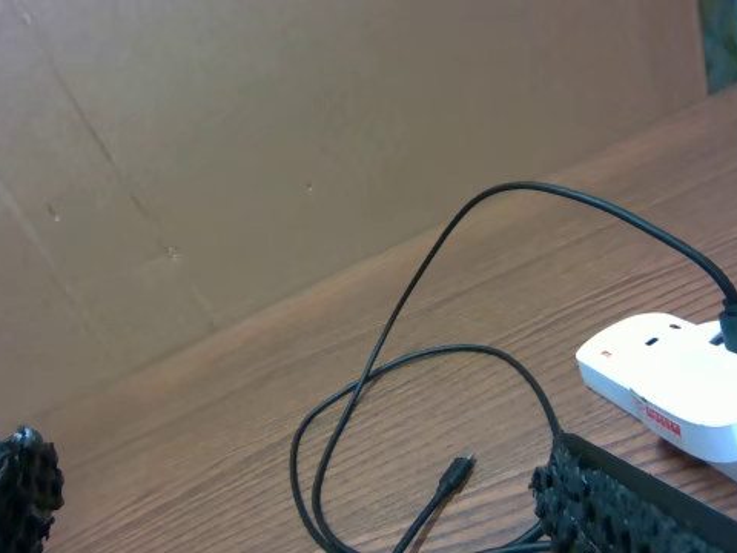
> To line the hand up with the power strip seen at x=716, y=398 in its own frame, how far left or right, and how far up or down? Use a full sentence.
It's 7.1 inches to the right and 2.8 inches down in the gripper's frame.
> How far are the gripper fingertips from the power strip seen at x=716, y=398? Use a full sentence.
The Euclidean distance from the gripper fingertips to the power strip seen at x=716, y=398 is 8.7 inches.
